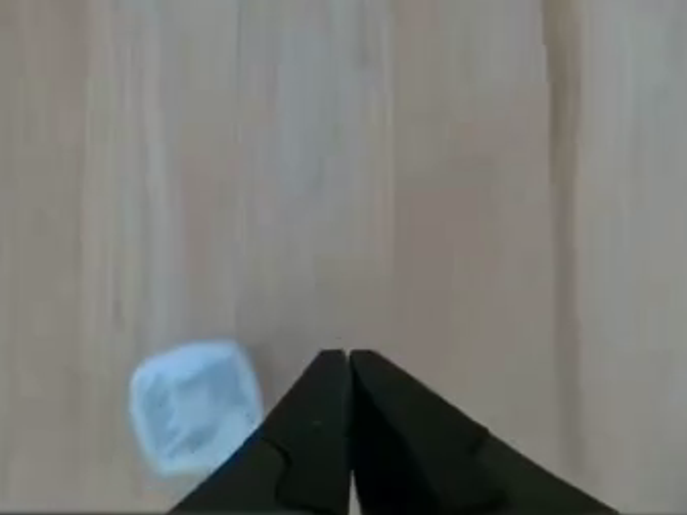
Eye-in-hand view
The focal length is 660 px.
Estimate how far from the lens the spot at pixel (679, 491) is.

Approx. 19.4 cm

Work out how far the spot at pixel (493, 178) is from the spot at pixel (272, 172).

Approx. 6.5 cm

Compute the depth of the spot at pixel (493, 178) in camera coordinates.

Approx. 19.9 cm

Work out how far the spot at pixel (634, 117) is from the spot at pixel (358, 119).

Approx. 8.2 cm

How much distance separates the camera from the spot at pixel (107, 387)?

Approx. 18.2 cm

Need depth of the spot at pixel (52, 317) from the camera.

Approx. 18.3 cm

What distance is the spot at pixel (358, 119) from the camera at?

Approx. 19.7 cm

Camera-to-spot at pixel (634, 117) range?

Approx. 20.5 cm

